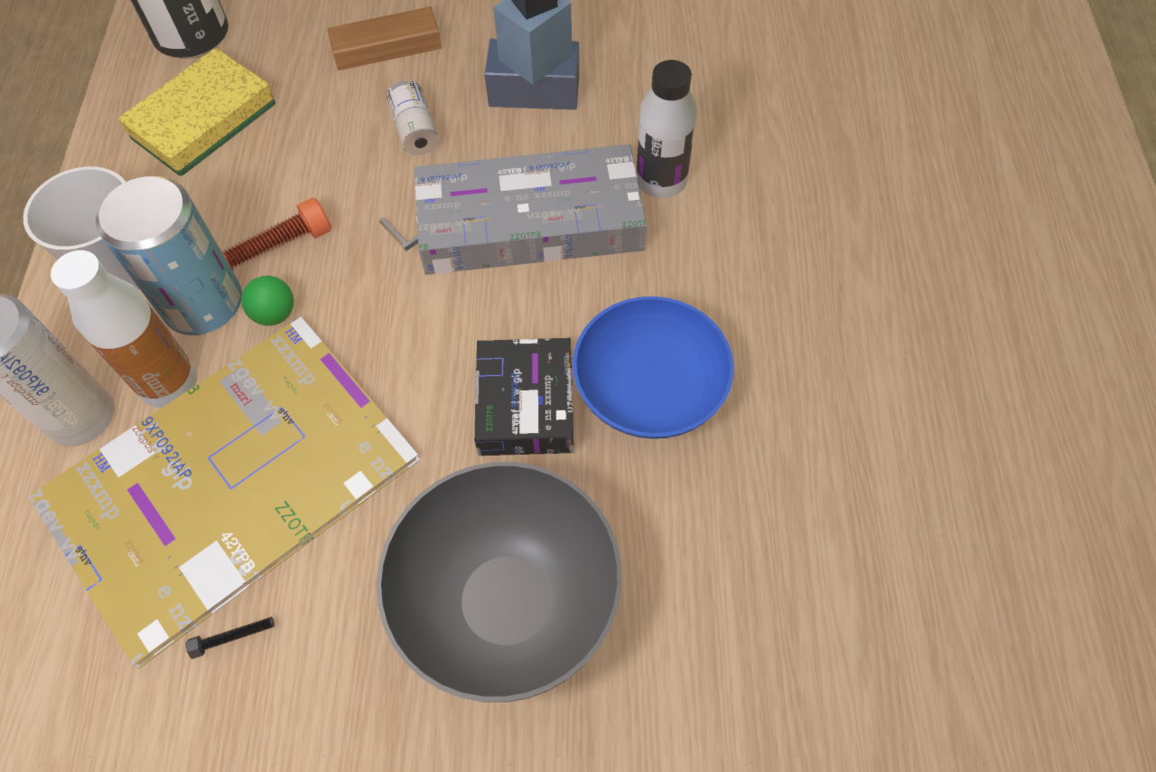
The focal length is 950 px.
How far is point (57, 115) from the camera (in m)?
1.957
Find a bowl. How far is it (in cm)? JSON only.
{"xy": [498, 581], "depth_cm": 65.7}
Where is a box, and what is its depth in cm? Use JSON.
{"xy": [528, 209], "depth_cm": 77.2}
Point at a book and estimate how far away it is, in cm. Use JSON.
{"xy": [219, 488], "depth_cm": 68.6}
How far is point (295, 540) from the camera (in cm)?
66.7
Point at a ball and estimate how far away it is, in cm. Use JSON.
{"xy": [267, 300], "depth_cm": 73.2}
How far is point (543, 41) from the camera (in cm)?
79.9
